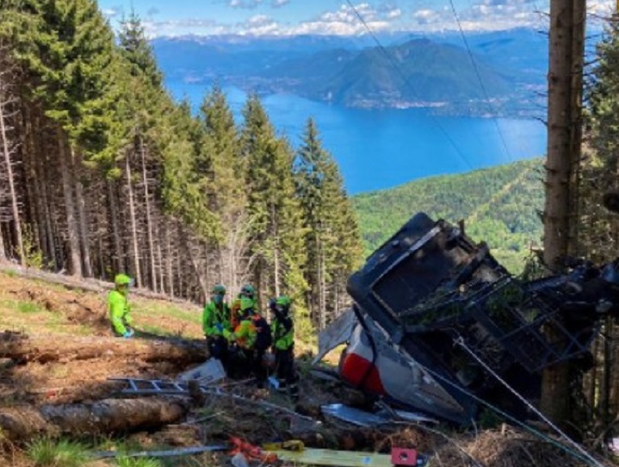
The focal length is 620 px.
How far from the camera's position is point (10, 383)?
813 centimetres

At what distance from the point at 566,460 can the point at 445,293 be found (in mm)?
3353

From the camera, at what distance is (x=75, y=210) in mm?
36542

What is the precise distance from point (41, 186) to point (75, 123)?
7.69 metres

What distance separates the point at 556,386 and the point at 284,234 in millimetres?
40914

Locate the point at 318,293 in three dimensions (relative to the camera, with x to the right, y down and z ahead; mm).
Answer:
(851, 5314, 54789)

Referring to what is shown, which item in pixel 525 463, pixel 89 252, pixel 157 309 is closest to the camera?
pixel 525 463

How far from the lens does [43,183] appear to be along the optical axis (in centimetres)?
3676

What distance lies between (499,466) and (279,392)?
17.3 ft

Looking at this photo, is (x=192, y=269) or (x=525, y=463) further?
(x=192, y=269)

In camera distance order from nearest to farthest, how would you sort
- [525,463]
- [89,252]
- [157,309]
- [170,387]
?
[525,463] → [170,387] → [157,309] → [89,252]

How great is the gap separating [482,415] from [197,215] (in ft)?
113

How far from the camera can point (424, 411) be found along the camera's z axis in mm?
9846

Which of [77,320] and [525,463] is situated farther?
[77,320]

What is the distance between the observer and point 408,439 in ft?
25.0

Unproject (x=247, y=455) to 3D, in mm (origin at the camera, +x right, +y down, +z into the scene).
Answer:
(-660, 2366, 6570)

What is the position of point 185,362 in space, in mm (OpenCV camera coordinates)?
(-2340, 2438, 11747)

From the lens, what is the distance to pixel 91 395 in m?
7.81

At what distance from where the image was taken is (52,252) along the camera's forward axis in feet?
124

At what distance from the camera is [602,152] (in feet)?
63.4

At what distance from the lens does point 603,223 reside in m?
19.5

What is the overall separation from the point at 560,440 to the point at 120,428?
4854 millimetres

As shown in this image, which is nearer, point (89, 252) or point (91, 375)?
point (91, 375)
